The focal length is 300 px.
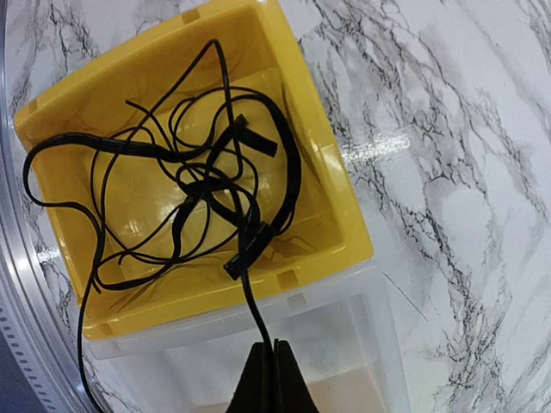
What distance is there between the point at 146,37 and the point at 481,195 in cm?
22.6

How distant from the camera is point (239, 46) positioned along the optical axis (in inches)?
5.09

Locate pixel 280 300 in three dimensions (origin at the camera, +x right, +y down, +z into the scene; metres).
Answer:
(0.005, 0.037, 0.110)

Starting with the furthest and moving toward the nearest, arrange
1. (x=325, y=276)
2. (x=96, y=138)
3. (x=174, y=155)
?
(x=174, y=155)
(x=96, y=138)
(x=325, y=276)

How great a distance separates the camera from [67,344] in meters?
0.210

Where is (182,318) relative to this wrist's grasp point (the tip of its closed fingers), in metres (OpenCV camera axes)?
(-0.037, -0.004, 0.019)

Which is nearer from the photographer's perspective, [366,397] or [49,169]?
[49,169]

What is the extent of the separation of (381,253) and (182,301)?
13.1 cm

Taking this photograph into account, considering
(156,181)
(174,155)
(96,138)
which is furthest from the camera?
(156,181)

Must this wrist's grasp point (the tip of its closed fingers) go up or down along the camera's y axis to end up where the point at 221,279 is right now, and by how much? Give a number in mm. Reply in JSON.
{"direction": "up", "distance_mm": 19}

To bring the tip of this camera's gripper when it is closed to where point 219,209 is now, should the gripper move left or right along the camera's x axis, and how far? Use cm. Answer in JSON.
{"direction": "left", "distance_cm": 3.0}

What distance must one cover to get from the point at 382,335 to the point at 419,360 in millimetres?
47

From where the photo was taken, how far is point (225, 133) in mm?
175

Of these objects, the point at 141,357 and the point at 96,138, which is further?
the point at 141,357

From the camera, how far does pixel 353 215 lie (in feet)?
0.348

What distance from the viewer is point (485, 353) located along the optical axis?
187 mm

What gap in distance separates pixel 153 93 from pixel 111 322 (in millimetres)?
118

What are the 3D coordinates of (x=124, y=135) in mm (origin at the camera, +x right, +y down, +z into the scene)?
(-97, -46, 181)

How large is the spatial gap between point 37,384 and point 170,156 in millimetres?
317

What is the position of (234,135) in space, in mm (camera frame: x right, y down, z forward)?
(-20, -41, 175)

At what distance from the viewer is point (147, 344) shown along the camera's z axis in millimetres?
116

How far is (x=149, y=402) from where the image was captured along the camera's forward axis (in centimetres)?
20.8

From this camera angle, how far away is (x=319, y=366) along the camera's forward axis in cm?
19.3

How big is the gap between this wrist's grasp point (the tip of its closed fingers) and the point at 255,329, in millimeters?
104

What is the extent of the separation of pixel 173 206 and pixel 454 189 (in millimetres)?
190

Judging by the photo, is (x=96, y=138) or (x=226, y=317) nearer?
(x=226, y=317)

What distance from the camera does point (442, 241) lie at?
181 millimetres
